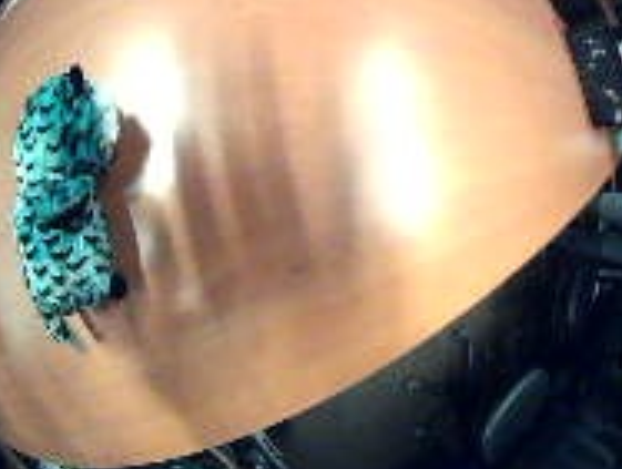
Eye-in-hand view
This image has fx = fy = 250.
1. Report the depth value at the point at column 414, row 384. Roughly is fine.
Approximately 114 centimetres.
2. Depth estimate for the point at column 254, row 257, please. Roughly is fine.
Approximately 19 centimetres.
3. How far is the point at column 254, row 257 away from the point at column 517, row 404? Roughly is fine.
Approximately 124 centimetres.
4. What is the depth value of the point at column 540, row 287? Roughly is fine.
Approximately 143 centimetres.
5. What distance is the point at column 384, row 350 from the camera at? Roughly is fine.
Approximately 22 centimetres.
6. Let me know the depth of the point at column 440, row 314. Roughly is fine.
Approximately 23 centimetres.
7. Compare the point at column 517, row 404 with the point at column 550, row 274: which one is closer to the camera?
The point at column 517, row 404.
